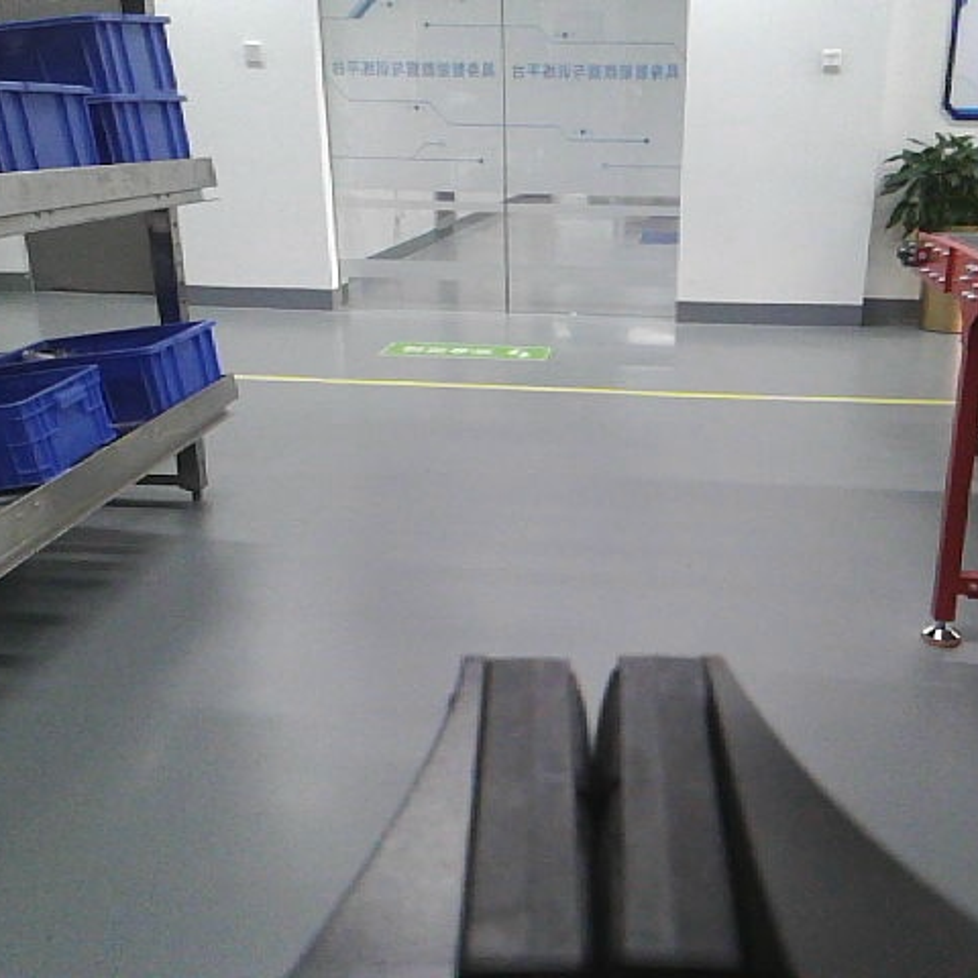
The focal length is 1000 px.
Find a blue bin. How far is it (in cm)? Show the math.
Location: (3, 127)
Edge pixels: (13, 82), (20, 169)
Apparent size = sqrt((20 - 13)^2 + (169 - 82)^2) = 87 px
True size: about 14.5 cm
Distance from the camera = focal length * true size / apparent size = 1000 * 14.5 / 87 = 166.7 cm
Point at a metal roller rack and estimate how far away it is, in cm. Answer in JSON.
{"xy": [3, 204], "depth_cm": 167.5}
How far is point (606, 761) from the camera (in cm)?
14.5
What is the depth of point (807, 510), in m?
2.719
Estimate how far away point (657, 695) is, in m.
0.104
